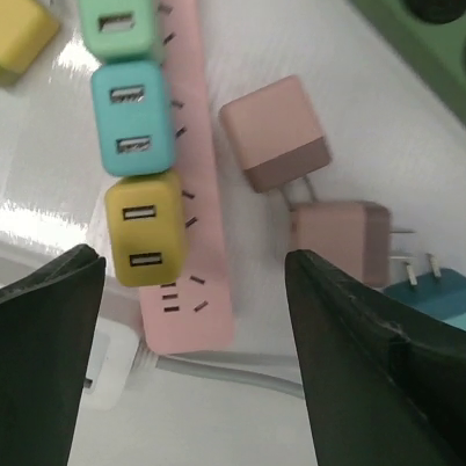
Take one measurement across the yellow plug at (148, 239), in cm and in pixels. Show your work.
Actual size ~ 4.1 cm
Edges: (140, 176), (154, 284)
Size in the image = sqrt((154 - 140)**2 + (284 - 176)**2) = 109 px
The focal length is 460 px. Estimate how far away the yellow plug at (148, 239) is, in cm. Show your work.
Distance from the camera = focal length * actual size / size in the image = 460 * 4.1 / 109 = 17.3 cm
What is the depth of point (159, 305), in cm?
22.0
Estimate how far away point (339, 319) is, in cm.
9.4
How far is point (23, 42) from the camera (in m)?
0.205
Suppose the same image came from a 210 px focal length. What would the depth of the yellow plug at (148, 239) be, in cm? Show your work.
Distance from the camera = focal length * actual size / size in the image = 210 * 4.1 / 109 = 7.9 cm
